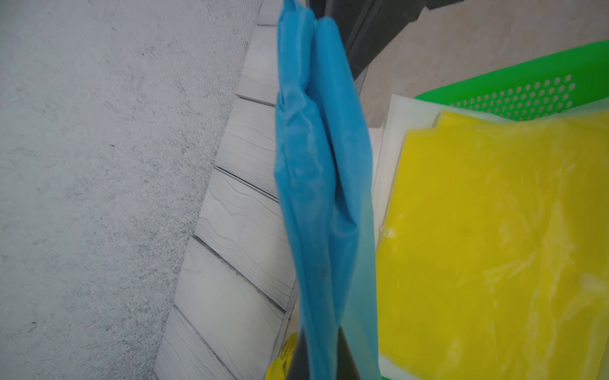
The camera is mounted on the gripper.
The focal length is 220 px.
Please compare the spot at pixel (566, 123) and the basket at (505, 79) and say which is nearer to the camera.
the spot at pixel (566, 123)
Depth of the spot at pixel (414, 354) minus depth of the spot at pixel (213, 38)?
-156 mm
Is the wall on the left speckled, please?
Yes, it is.
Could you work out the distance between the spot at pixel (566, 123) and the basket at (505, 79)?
72 mm
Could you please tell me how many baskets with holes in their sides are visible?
There is one basket with holes in its side.
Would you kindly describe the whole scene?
A folded or bunched piece of thin blue material hangs in the middle of the view, with dark gripper parts near the top and bottom edges. To the right, a large yellow sheet lies over something white beside a green perforated basket. On the left are a speckled grey wall and a row of pale tiles with dark joints.
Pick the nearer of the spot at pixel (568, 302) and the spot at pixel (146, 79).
the spot at pixel (568, 302)
